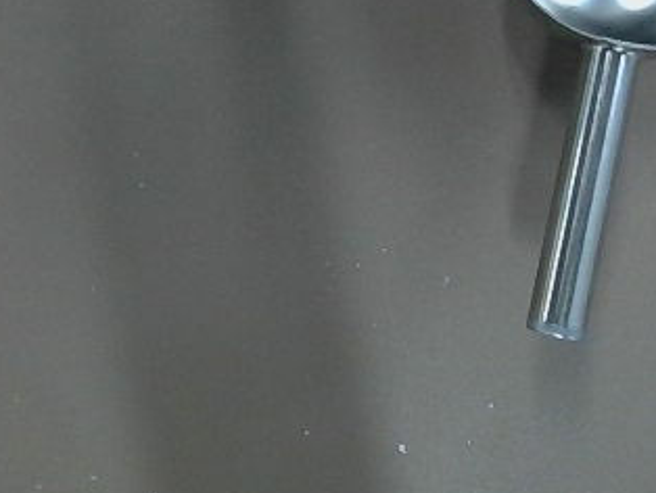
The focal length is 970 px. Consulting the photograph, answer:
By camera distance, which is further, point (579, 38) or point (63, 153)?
point (63, 153)

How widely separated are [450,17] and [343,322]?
0.120 m

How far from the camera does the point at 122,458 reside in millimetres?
384

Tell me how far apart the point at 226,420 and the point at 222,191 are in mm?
87

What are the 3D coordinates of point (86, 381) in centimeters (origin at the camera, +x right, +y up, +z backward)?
(-9.2, -5.1, -38.2)

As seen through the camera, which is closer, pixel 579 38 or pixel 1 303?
pixel 579 38

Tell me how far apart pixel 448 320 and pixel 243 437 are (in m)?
0.090

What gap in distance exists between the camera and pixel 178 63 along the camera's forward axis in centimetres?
36.3

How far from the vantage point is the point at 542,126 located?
13.71 inches

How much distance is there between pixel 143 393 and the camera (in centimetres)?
38.0

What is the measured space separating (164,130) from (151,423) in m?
0.112

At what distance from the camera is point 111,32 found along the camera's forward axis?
1.197ft

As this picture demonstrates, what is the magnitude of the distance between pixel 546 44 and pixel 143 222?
0.542 feet

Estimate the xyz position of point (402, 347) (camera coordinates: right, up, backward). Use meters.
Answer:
(0.028, -0.038, -0.365)

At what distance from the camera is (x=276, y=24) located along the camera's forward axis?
1.169 ft

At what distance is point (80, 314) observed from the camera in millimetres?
380

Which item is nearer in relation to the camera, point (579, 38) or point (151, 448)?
point (579, 38)

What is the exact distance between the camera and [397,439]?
36.9 centimetres

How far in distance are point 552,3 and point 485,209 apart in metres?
0.083

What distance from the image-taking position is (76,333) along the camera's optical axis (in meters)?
0.381

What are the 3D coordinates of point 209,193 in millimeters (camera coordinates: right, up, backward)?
(-44, 20, -367)

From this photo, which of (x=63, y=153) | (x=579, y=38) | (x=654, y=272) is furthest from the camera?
(x=63, y=153)

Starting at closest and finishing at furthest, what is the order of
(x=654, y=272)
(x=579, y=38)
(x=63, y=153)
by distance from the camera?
(x=579, y=38) < (x=654, y=272) < (x=63, y=153)
